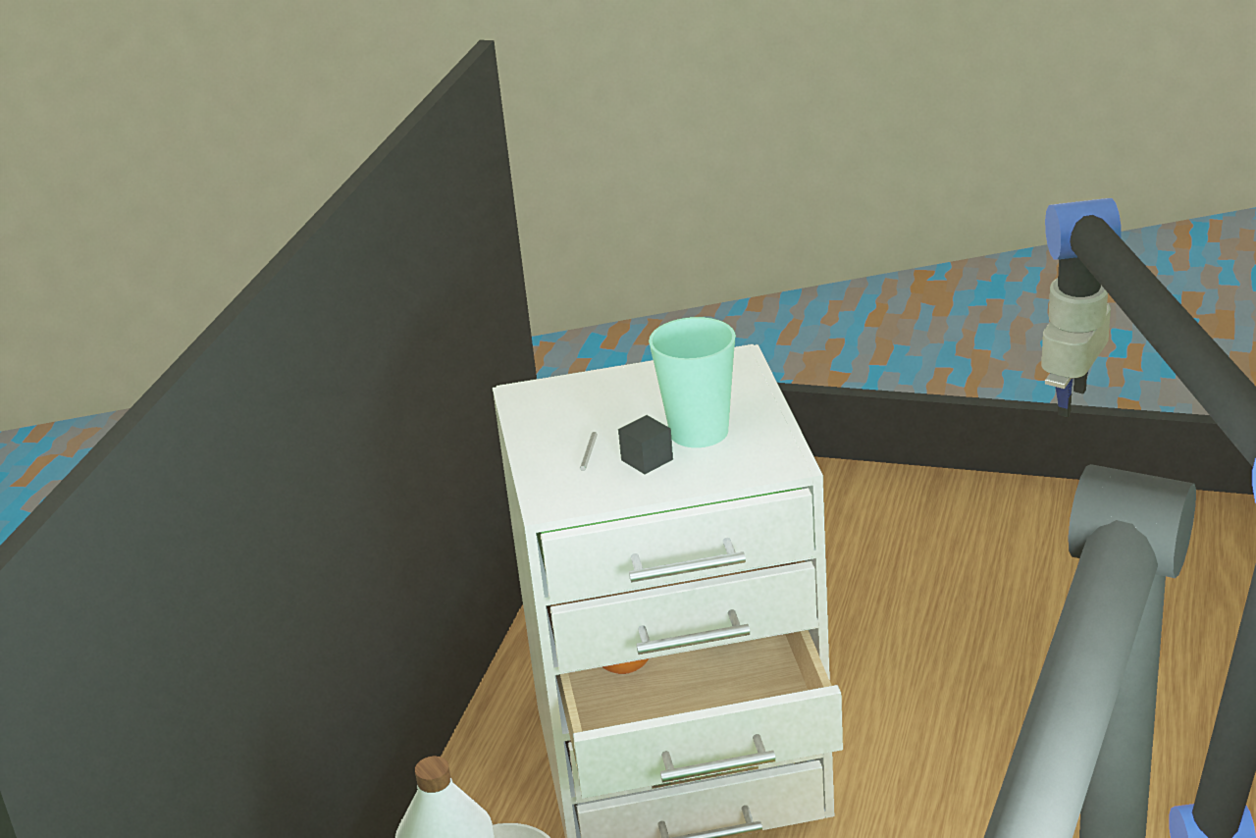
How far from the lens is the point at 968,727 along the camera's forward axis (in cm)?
209.5

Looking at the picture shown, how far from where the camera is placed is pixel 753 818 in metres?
1.96

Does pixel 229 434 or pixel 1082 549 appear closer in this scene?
pixel 1082 549

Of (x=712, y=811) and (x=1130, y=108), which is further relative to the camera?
(x=1130, y=108)

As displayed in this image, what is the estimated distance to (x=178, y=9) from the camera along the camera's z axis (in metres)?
4.21

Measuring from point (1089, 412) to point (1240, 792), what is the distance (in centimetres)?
83.0

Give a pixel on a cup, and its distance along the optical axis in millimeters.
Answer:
(695, 378), 1772 millimeters

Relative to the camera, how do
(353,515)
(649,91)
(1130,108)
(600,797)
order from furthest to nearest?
(1130,108) > (649,91) > (353,515) > (600,797)

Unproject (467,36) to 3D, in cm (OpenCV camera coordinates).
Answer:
(-37.5, -89.4, 438.4)

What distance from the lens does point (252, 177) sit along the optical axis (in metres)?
4.44

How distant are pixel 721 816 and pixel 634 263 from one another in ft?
9.65

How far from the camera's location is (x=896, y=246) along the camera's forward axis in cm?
491.9

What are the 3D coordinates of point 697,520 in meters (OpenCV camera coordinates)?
(0.065, 0.095, 1.753)

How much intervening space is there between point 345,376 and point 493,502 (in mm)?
522

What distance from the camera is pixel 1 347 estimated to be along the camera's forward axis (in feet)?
14.85

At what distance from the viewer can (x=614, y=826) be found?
1931 millimetres

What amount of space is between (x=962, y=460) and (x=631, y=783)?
908 millimetres

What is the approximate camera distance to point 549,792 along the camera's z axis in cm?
206.3
